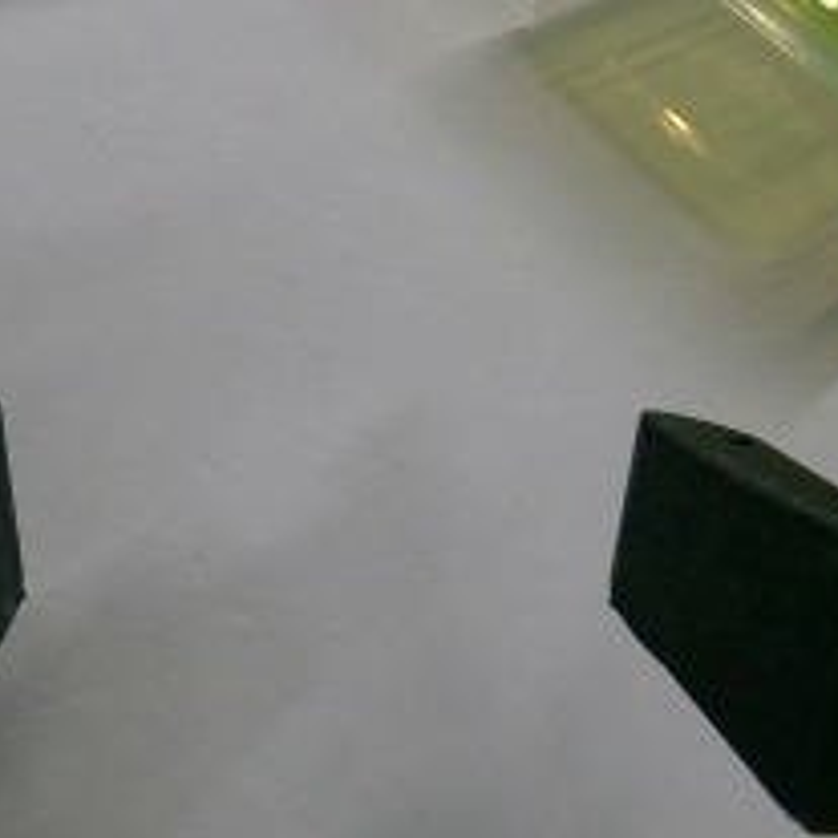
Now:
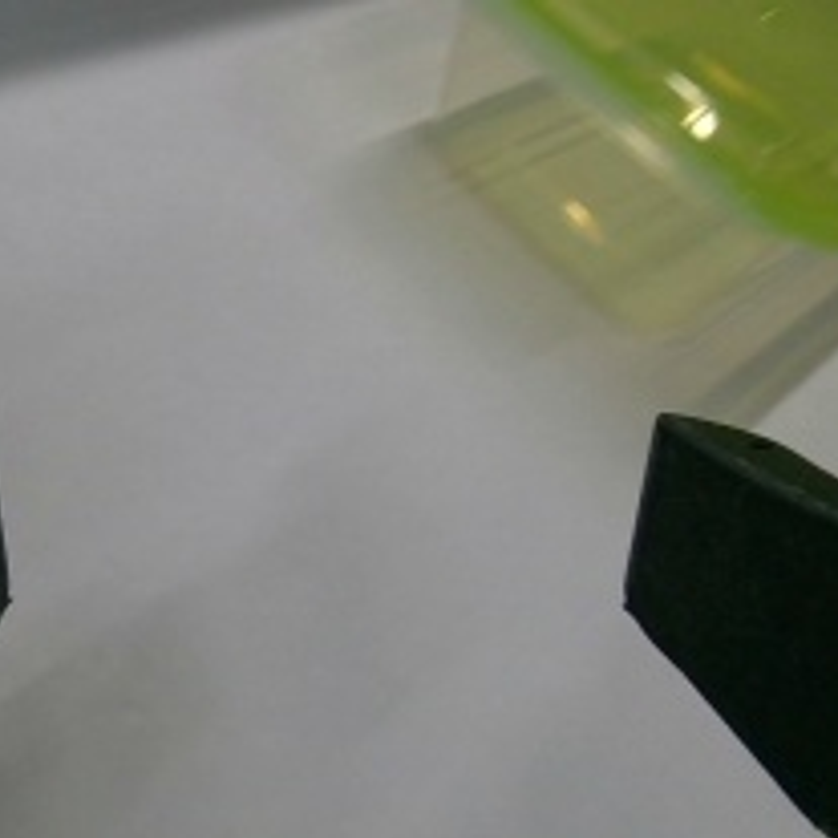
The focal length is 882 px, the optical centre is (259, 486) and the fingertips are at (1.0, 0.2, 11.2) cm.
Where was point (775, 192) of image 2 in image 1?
out of view
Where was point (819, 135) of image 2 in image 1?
out of view
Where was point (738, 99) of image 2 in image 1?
out of view
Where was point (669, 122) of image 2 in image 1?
[805, 12]
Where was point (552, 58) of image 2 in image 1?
out of view
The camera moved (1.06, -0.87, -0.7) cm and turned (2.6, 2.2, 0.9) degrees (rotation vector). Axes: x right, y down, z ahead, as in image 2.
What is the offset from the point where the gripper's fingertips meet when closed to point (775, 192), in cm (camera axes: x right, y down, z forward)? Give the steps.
Match in image 1: out of view, so can't triangulate
Estimated depth ≈ 16.2 cm
Right of the camera ≈ 9.6 cm
Down from the camera ≈ -5.5 cm
From the fingertips = (right, down, depth) − fingertips = (9.6, -5.5, 16.2) − (1.0, 0.2, 11.2) = (8.6, -5.7, 5.0) cm
Between the fingers? no
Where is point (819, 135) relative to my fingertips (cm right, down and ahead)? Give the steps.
Match in image 1: out of view, so can't triangulate
Estimated depth ≈ 17.8 cm
Right of the camera ≈ 11.4 cm
Down from the camera ≈ -7.2 cm
From the fingertips = (right, down, depth) − fingertips = (11.4, -7.2, 17.8) − (1.0, 0.2, 11.2) = (10.4, -7.4, 6.6) cm
Between the fingers? no
